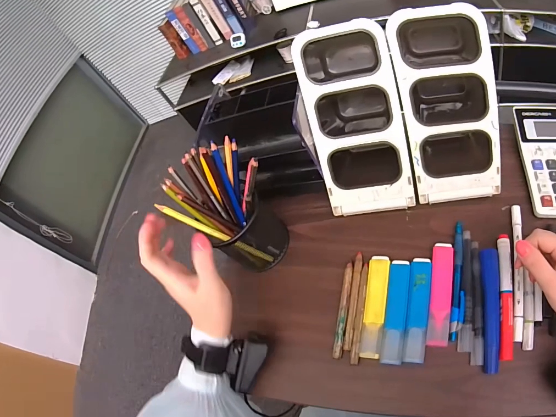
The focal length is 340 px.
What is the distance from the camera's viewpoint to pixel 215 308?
323 millimetres

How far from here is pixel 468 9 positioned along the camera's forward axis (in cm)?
25.1

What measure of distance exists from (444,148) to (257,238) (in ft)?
0.908

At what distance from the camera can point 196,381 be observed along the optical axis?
32.3cm

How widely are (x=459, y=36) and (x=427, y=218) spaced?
243 millimetres

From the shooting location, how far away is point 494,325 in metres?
0.283

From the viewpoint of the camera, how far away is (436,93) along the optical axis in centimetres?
39.7

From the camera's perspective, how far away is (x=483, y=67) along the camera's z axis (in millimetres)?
276

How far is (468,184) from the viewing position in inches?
13.85

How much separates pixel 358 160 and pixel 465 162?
0.164 m

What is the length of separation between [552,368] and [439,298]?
16.0 cm

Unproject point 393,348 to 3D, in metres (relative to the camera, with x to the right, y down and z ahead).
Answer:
(0.121, 0.148, 0.322)

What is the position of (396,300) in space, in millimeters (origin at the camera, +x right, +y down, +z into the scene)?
(130, 101, 347)

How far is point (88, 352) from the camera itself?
4.778ft

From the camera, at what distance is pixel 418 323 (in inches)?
12.66

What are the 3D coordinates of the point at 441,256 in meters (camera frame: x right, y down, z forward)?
(0.185, 0.052, 0.349)
